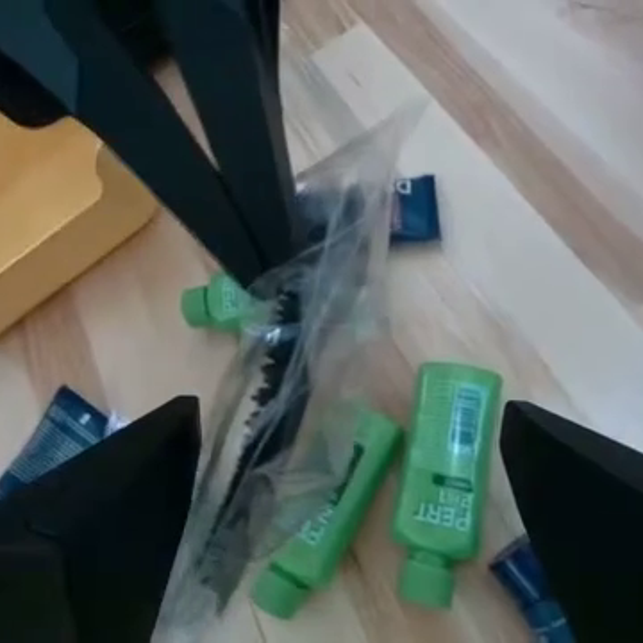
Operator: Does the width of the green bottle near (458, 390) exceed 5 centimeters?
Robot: No
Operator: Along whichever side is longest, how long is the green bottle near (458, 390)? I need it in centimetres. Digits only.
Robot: 10.0
